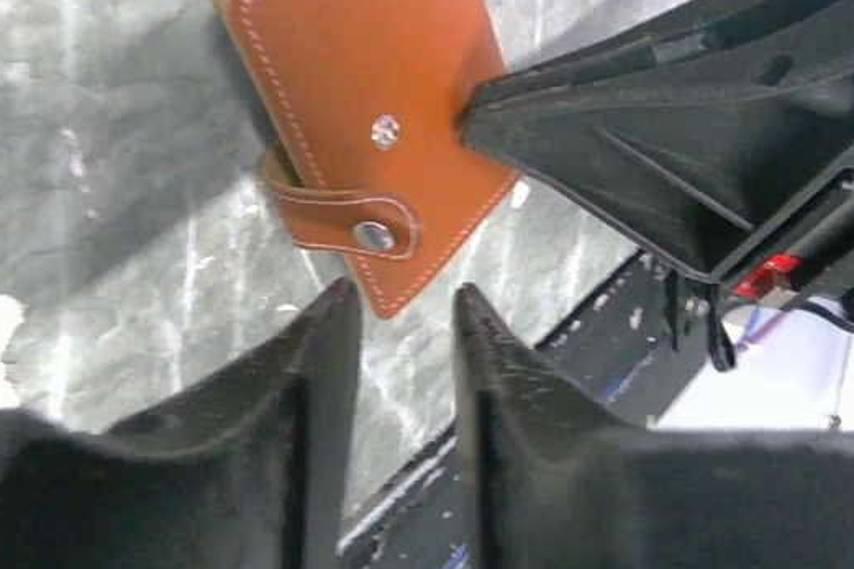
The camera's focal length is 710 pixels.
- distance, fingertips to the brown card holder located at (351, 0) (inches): 2.7
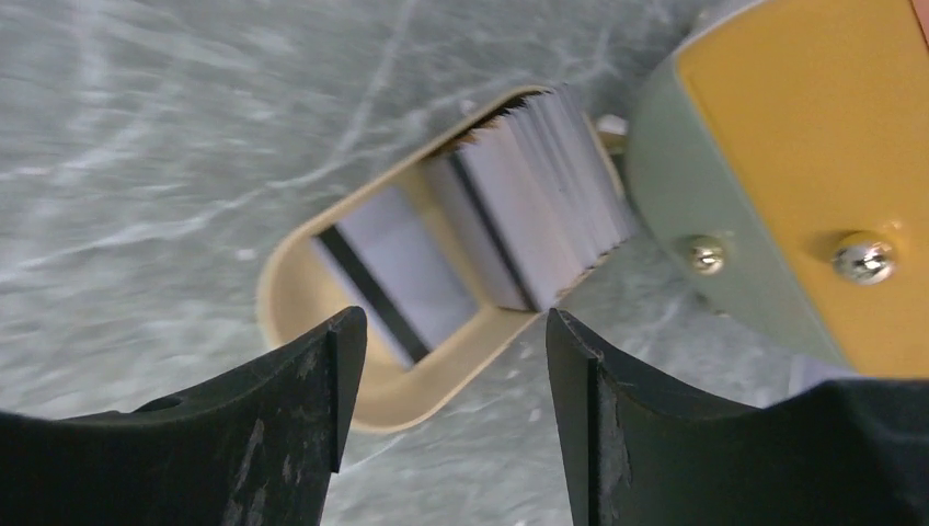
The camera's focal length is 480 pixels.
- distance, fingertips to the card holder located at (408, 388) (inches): 4.5
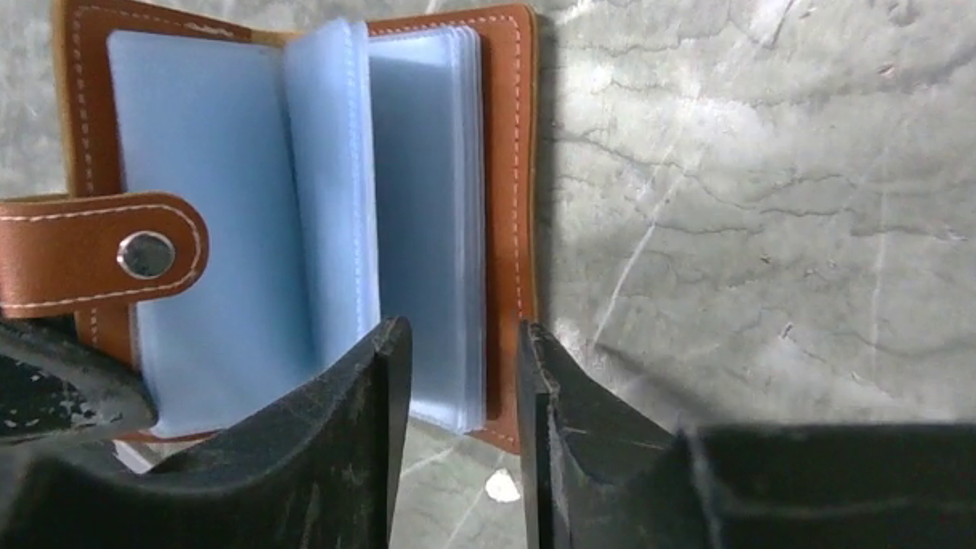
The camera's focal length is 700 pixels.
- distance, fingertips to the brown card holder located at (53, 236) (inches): 3.2
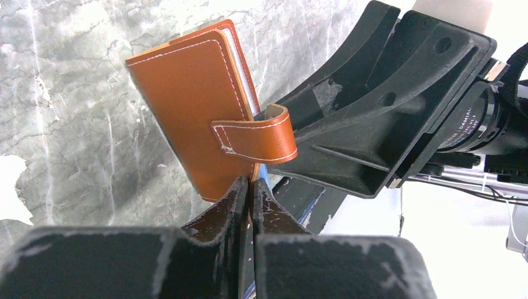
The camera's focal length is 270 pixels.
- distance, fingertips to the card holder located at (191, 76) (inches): 2.5
